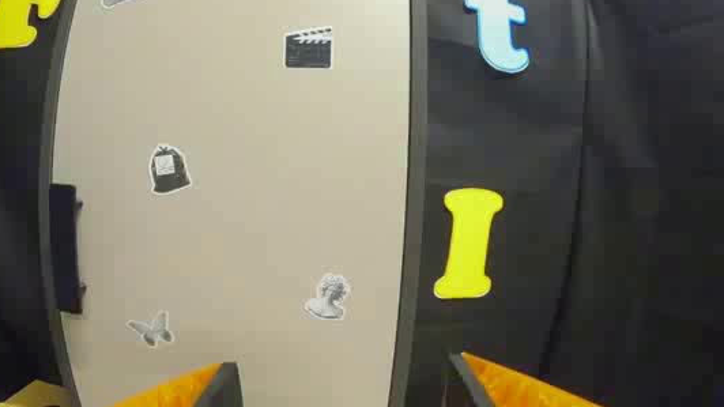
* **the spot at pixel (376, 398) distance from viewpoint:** 0.401 meters
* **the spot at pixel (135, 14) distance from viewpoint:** 0.349 meters
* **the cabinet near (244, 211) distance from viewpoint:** 0.373 meters
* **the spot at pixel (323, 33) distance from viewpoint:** 0.366 meters
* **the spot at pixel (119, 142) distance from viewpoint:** 0.357 meters
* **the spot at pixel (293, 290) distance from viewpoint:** 0.383 meters
